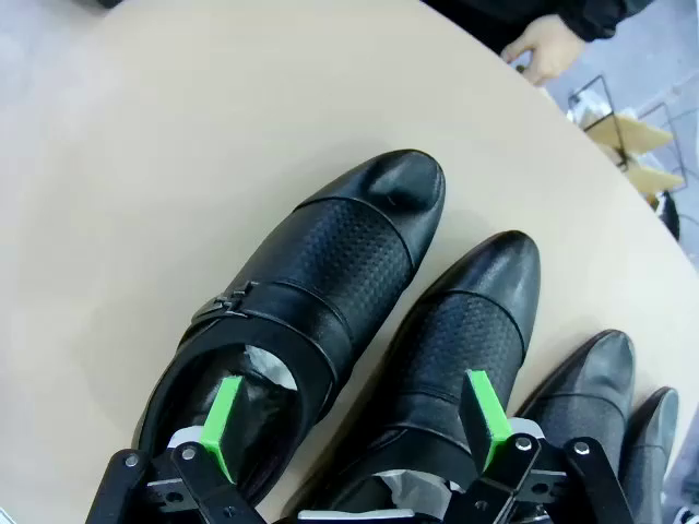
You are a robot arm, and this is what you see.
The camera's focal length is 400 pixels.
Seen from the camera, of the spot at (19, 393) and the spot at (565, 100) the further one is the spot at (565, 100).
Measured from the camera, the spot at (131, 420) is 22.5 centimetres away.
The camera is separated from the spot at (622, 251) by 30.7 centimetres.
From where the picture was taken, the spot at (224, 227) is about 25.5 centimetres away.
